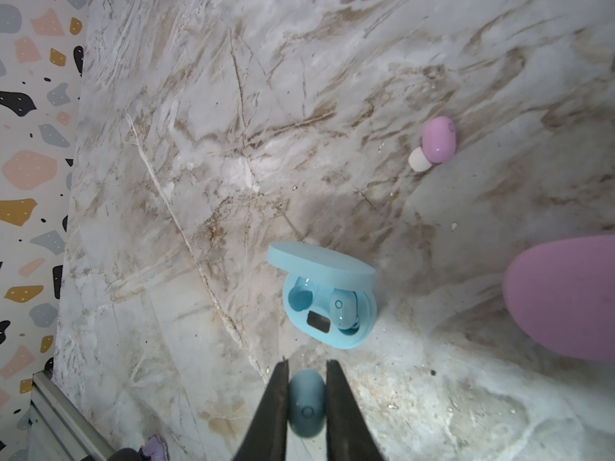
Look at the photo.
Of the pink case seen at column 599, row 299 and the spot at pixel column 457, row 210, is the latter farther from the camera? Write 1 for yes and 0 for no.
1

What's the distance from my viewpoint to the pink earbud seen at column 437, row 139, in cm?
That's 12.8 cm.

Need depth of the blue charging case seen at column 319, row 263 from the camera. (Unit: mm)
It's about 116 mm away.

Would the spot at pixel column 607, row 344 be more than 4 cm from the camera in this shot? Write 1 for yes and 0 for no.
1

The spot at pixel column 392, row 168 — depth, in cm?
I'd estimate 15.2 cm.

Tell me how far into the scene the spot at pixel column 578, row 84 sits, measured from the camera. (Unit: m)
0.113 m, roughly.

